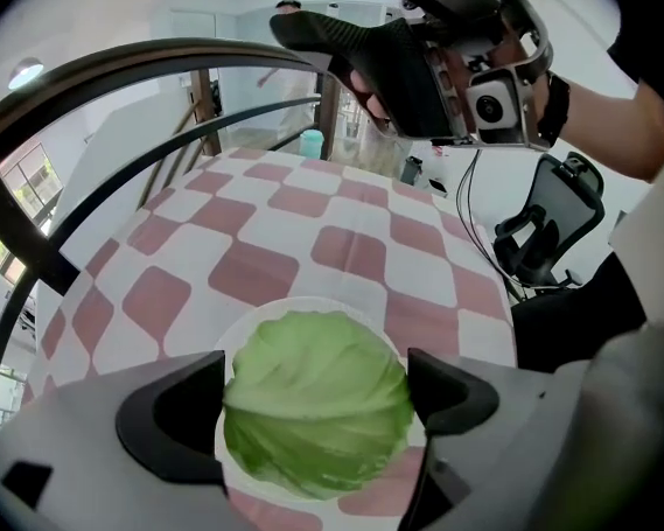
the point at x=235, y=180 depth estimate = 28.0 centimetres
Euclidean distance the point at x=263, y=125 to the point at x=446, y=264 = 454.2 centimetres
true distance the point at x=231, y=187 to the point at x=384, y=273 = 28.8 centimetres
camera depth of the point at x=384, y=273 = 21.8 centimetres
